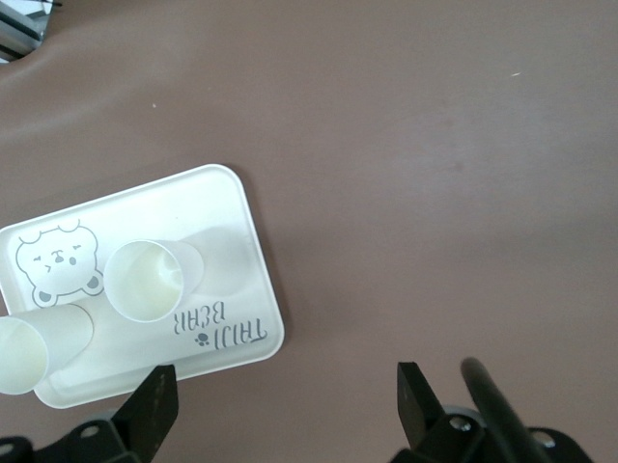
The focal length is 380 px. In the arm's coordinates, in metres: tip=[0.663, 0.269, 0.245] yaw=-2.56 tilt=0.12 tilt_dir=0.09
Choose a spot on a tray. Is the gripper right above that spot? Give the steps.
Tray: pixel (54, 255)
Where the gripper would land: (323, 273)
Gap right in the image: about -0.314 m
Gap up in the image: about 0.022 m
Image right, in the arm's axes = (cos(yaw), sin(yaw)) = (cos(-2.56), sin(-2.56)) = (-0.836, -0.549)
Image up, in the arm's axes = (-sin(yaw), cos(yaw)) = (0.549, -0.836)
Move = gap right * image right + gap up * image up = -0.314 * (-0.836, -0.549) + 0.022 * (0.549, -0.836) = (0.275, 0.154) m
Goal = tip + move = (0.663, 0.269) + (0.275, 0.154) = (0.938, 0.423) m
Distance to move = sqrt(0.275^2 + 0.154^2) = 0.315 m
Lined up (within 0.02 m)? 0.315 >= 0.02, so no
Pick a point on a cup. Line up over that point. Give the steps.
Cup: pixel (151, 275)
Where the gripper would land: (323, 273)
Gap right in the image: about -0.187 m
Gap up in the image: about 0.002 m
Image right, in the arm's axes = (cos(yaw), sin(yaw)) = (cos(-2.56), sin(-2.56)) = (-0.836, -0.549)
Image up, in the arm's axes = (-sin(yaw), cos(yaw)) = (0.549, -0.836)
Move = gap right * image right + gap up * image up = -0.187 * (-0.836, -0.549) + 0.002 * (0.549, -0.836) = (0.157, 0.101) m
Goal = tip + move = (0.663, 0.269) + (0.157, 0.101) = (0.820, 0.370) m
Distance to move = sqrt(0.157^2 + 0.101^2) = 0.187 m
Lined up before moving (within 0.02 m)? 0.187 >= 0.02, so no
